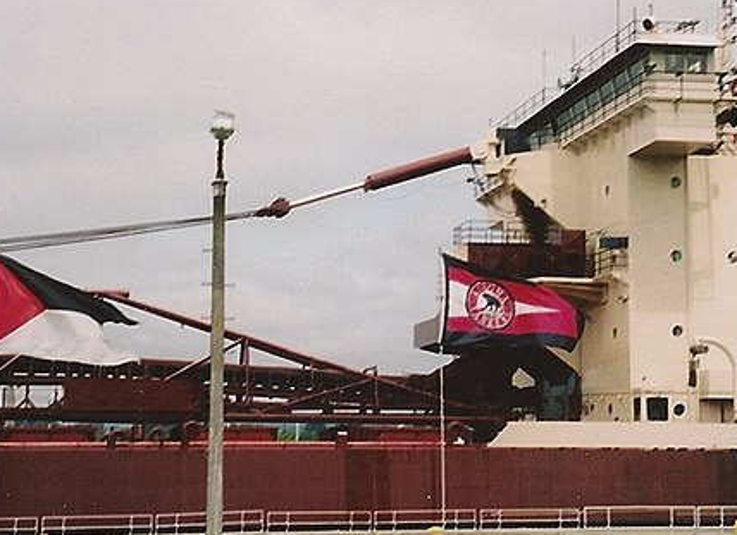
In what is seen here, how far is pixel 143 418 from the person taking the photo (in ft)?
150

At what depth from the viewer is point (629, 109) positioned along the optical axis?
46001mm

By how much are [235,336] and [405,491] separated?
22.7ft

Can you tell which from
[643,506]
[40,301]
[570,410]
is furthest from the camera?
[570,410]

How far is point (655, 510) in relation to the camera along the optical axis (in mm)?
43040

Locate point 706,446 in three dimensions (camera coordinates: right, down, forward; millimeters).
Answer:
(10398, 5516, 45643)

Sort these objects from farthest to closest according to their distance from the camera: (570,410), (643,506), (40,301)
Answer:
(570,410) → (643,506) → (40,301)

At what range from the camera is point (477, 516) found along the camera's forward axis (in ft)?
145

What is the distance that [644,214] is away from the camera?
154ft

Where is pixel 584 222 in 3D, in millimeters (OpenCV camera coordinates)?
(7346, -1519, 50615)

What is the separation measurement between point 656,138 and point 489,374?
11.1 meters

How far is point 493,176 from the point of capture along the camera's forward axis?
5242 centimetres

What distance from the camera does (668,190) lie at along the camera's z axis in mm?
47083

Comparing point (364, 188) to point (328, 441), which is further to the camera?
point (328, 441)

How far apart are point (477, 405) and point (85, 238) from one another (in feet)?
110

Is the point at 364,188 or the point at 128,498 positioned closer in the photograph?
the point at 364,188

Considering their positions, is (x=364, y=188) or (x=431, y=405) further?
(x=431, y=405)

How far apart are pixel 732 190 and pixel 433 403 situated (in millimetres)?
12127

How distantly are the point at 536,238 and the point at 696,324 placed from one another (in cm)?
674

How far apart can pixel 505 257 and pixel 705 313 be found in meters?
6.77

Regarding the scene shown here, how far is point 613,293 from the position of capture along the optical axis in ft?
156

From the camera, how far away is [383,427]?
4985cm

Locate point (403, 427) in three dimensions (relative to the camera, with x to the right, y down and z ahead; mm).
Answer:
(1162, 5226, 49116)
